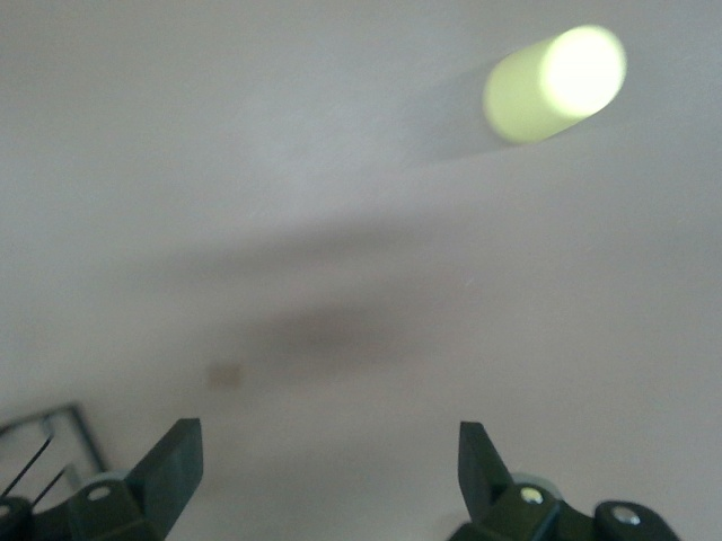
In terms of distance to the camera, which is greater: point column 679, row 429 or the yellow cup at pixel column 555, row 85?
point column 679, row 429
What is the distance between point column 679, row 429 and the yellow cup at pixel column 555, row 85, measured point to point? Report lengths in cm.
Close to 37.8 centimeters.
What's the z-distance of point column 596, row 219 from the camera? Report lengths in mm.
It's 393 millimeters away.
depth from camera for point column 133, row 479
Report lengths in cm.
Maybe 11.5 centimeters.
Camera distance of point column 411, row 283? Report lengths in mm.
The depth is 392 millimeters.
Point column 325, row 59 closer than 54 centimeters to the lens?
yep
